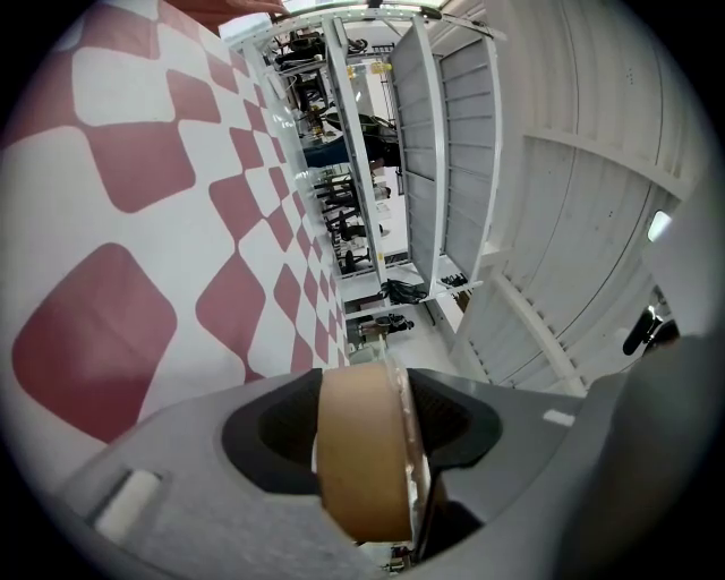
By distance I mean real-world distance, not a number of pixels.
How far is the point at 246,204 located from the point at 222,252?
0.09m

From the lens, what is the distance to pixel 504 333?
8.049ft

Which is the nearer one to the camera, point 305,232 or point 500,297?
point 305,232

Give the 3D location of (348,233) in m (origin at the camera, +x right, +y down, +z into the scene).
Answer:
(-0.309, -1.126, 3.522)

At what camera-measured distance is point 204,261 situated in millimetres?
107

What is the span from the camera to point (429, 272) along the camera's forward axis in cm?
147.0

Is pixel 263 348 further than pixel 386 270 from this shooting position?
No

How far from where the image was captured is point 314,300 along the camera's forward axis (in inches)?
14.42

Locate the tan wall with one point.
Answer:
(359, 453)

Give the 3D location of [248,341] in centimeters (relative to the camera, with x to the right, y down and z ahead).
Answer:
(-10.8, 5.2, 14.0)

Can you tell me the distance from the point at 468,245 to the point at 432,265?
1.664ft

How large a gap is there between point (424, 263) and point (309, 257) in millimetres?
1394

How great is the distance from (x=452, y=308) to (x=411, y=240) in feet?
12.39

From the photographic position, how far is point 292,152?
0.85 m

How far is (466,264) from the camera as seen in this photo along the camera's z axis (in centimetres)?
159.0

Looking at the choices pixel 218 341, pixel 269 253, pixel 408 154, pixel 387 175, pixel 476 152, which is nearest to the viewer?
pixel 218 341

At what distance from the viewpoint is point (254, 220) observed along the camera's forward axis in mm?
192

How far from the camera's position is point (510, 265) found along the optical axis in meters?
2.10
